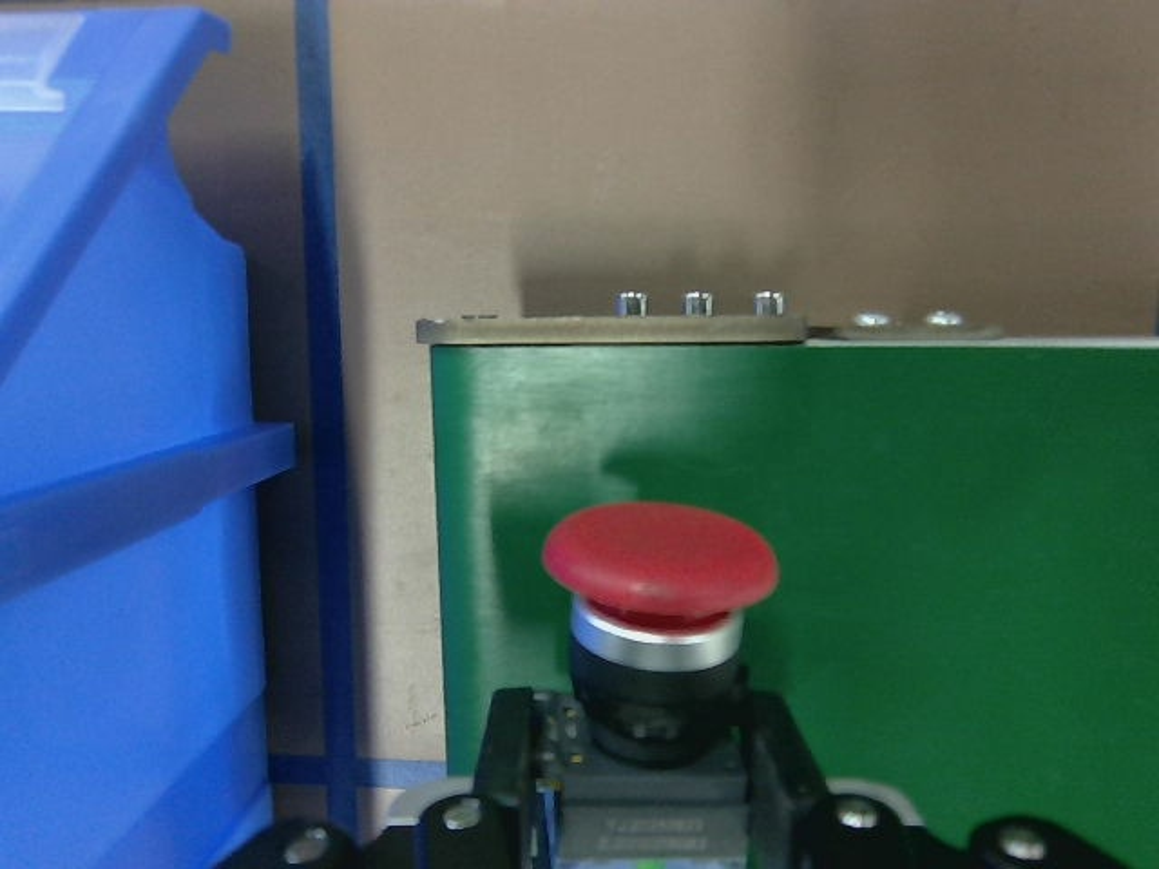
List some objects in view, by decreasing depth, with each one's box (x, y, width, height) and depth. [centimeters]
- blue plastic bin: [0, 9, 293, 860]; 18.2 cm
- green board: [431, 344, 728, 523]; 17.9 cm

